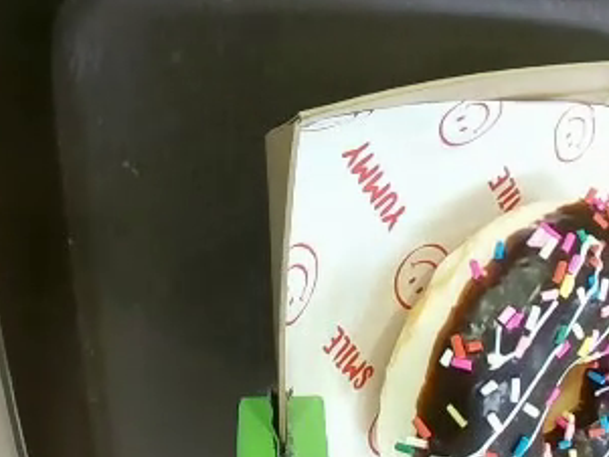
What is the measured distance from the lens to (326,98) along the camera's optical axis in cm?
20.0

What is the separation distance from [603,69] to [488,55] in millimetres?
40

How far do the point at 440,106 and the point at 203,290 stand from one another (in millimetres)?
97

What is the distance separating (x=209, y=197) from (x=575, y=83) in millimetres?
104

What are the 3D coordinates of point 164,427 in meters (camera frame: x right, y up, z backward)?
(-0.046, -0.066, -0.234)

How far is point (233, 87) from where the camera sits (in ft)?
0.645

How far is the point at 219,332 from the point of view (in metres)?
0.223

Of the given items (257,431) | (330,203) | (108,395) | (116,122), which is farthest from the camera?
(108,395)

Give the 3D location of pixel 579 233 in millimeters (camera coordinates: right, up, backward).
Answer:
(66, -1, -169)

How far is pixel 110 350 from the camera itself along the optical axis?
0.222 metres

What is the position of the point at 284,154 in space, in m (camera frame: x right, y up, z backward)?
(-0.004, 0.015, -0.149)

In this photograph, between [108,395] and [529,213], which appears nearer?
[529,213]

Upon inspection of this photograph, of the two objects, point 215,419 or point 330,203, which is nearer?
point 330,203

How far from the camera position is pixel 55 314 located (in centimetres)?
20.9

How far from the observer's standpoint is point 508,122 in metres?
0.162

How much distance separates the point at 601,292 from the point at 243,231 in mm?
101

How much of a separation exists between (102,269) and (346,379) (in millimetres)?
85

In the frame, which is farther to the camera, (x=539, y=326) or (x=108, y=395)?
(x=108, y=395)

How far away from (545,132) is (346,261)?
0.057 m

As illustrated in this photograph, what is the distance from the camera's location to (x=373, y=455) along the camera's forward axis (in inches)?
6.95

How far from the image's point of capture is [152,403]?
0.230 m

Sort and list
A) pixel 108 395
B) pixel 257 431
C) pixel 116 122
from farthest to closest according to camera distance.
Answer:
pixel 108 395
pixel 116 122
pixel 257 431

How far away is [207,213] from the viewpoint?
0.209m
